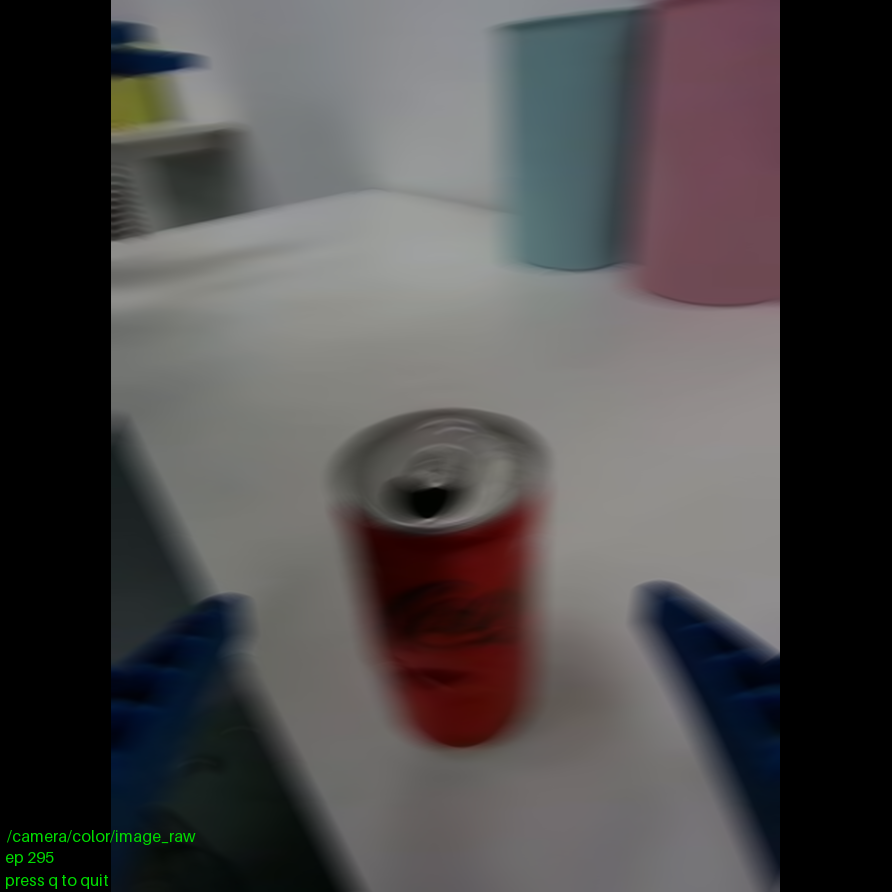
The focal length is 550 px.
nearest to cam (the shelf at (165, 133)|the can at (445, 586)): The can
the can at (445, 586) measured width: 0.05 m
